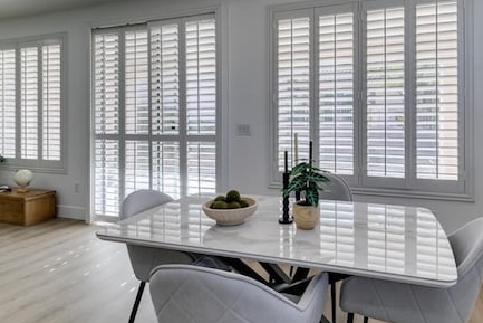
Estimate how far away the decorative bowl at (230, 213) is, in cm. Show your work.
Edge pixels: (203, 212), (257, 205)
Actual size ~ 26.6 cm
Size in pixels = sqrt((257 - 203)**2 + (212 - 205)**2) = 54 px
Focal length ~ 350 px
Distance from the camera = focal length * actual size / size in pixels = 350 * 26.6 / 54 = 172.4 cm
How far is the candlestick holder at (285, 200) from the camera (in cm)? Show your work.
Edge pixels: (286, 171), (285, 224)
Actual size ~ 27.1 cm
Size in pixels = sqrt((286 - 285)**2 + (224 - 171)**2) = 53 px
Distance from the camera = focal length * actual size / size in pixels = 350 * 27.1 / 53 = 179.0 cm
